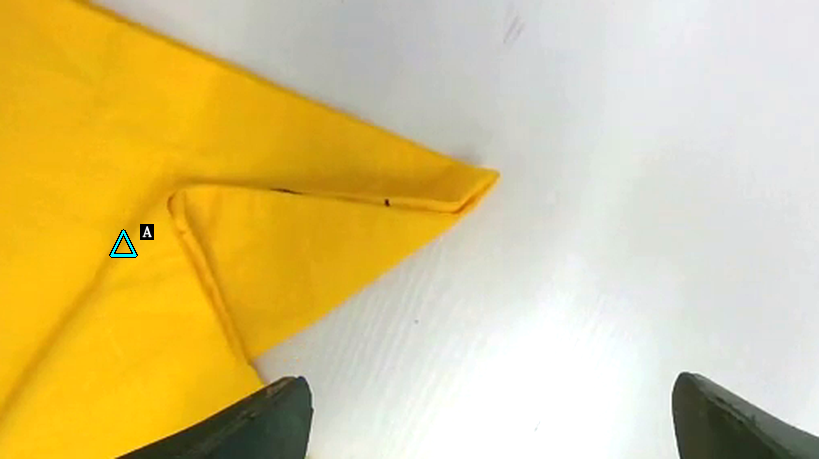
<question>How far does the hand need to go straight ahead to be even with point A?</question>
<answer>approx. 11.3 cm</answer>
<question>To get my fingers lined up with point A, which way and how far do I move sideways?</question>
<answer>left: 15.9 cm</answer>
